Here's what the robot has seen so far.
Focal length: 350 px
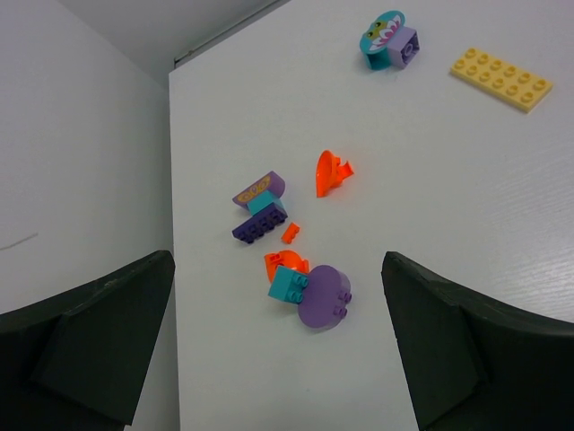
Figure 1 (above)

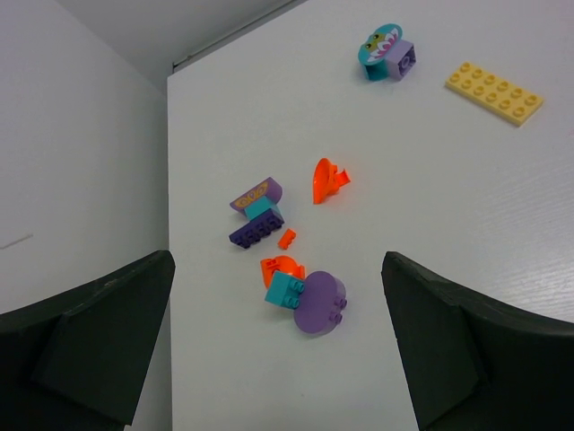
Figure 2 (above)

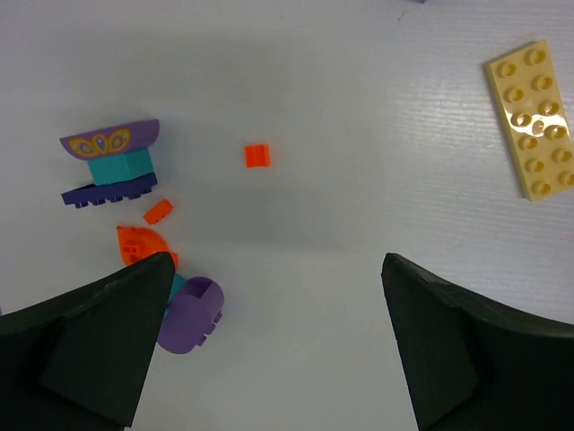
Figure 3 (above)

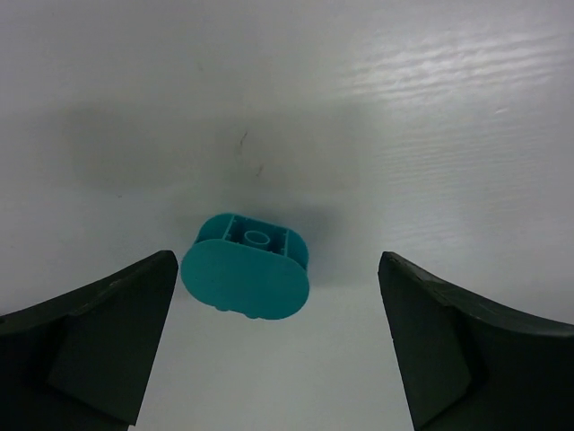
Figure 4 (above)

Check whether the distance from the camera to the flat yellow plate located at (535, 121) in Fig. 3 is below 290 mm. Yes
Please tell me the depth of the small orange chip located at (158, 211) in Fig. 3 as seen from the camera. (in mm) The small orange chip located at (158, 211) in Fig. 3 sits about 285 mm away.
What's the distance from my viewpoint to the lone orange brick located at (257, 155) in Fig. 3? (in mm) The depth is 258 mm.
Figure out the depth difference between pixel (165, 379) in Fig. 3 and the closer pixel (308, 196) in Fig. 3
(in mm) Around 86 mm deeper.
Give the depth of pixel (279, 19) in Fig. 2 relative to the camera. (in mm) I'd say 571 mm.
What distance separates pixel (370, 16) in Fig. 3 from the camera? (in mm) 221 mm from the camera.
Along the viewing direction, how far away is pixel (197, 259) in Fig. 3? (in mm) Close to 300 mm.
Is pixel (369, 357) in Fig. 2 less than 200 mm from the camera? No
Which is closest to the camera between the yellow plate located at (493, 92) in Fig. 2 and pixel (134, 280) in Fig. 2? pixel (134, 280) in Fig. 2
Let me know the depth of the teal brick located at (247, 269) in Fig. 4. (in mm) I'd say 165 mm.
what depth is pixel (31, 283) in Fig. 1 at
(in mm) Pixel (31, 283) in Fig. 1 sits about 398 mm away.
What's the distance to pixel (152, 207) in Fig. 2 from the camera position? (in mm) Its depth is about 606 mm.
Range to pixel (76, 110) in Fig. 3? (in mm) About 276 mm.
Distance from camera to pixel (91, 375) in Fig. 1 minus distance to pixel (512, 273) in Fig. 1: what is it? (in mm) Looks like -219 mm.
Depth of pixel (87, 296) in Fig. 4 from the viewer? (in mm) Roughly 95 mm from the viewpoint.
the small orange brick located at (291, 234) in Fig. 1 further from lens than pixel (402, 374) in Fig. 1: Yes
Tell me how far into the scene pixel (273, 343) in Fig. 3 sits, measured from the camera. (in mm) About 314 mm from the camera.
